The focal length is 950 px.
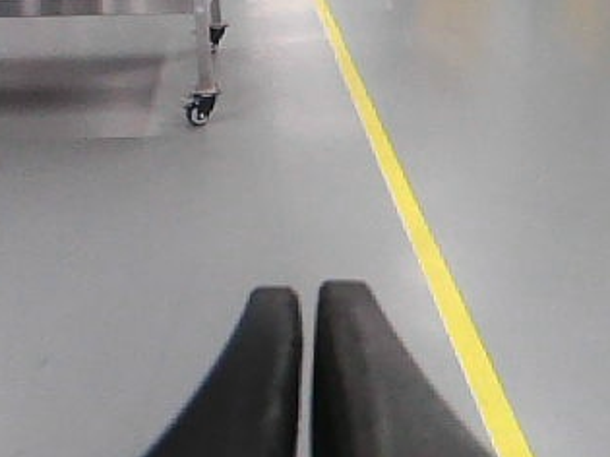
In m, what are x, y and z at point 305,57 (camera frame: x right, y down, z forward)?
(0.002, -0.604, 3.334)

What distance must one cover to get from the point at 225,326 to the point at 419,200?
681mm

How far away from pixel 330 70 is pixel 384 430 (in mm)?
3161

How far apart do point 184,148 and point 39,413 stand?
3.659ft

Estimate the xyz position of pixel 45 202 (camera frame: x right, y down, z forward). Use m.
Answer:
(-0.624, -0.065, 2.329)

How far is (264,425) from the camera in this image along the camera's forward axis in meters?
0.09

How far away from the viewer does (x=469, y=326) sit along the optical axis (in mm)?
1846

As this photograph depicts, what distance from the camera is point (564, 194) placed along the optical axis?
7.703ft

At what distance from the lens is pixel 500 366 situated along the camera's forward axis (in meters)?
1.73

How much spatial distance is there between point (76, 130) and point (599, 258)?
1489 millimetres

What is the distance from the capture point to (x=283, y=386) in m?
0.09

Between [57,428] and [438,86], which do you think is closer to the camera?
[57,428]

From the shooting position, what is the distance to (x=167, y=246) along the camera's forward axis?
2.13m

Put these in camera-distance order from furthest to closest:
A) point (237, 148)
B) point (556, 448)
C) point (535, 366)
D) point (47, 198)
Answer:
point (237, 148) > point (47, 198) > point (535, 366) > point (556, 448)

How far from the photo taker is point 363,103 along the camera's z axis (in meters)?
2.92

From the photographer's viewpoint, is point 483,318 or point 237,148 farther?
point 237,148

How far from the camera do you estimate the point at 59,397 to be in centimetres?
167.3

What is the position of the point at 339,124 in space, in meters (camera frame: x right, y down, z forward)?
(0.103, -0.299, 2.758)

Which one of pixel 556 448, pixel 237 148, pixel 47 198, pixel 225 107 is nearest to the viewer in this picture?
pixel 556 448

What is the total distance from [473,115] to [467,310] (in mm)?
1075

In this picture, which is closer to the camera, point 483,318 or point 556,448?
point 556,448

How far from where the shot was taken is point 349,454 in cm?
8.8

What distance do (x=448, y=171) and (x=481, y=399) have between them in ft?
3.05
